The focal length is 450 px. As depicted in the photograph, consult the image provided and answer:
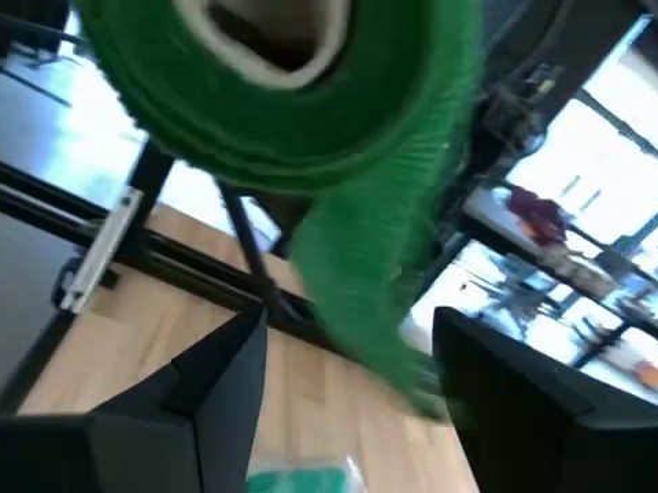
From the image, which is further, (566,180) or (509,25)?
(566,180)

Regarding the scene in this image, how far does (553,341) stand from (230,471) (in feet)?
13.10

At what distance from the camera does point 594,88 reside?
3.36 metres

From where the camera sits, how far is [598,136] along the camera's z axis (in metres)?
3.49

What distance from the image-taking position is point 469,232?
1027 millimetres

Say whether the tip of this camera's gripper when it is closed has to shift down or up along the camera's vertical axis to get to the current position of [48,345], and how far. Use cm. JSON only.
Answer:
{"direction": "down", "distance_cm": 7.6}

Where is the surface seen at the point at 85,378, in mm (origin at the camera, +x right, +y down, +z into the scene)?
(-230, 125, 405)

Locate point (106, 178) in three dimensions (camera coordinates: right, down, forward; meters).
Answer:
(-1.052, -0.321, 2.040)

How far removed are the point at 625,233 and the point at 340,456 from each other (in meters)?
4.17

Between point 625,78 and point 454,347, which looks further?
point 625,78

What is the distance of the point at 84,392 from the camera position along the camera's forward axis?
0.39 meters

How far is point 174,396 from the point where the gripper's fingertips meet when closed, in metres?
0.06

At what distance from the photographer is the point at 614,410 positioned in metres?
0.06

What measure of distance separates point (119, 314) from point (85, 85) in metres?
2.78

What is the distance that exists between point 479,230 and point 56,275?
84.7 cm

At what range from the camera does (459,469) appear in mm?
611

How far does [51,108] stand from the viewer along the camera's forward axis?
225.8 centimetres

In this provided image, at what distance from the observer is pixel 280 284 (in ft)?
2.33

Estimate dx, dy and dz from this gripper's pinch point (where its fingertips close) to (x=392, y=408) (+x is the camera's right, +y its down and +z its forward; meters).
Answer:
(0.084, 0.213, 0.524)

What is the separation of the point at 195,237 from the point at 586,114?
3.62 m

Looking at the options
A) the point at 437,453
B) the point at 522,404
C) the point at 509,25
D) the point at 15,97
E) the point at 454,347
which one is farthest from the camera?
the point at 15,97

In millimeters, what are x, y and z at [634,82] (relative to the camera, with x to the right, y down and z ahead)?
(2254, -1214, 3351)

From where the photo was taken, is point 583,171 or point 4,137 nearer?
point 4,137

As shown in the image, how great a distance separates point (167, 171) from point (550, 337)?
12.277ft

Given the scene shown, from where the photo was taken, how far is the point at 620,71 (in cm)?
331.4

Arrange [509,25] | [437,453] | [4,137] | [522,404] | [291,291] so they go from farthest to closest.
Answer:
[4,137] → [509,25] → [291,291] → [437,453] → [522,404]

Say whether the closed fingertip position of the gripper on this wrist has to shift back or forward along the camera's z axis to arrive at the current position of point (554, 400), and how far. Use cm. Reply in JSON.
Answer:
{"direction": "back", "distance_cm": 4.6}
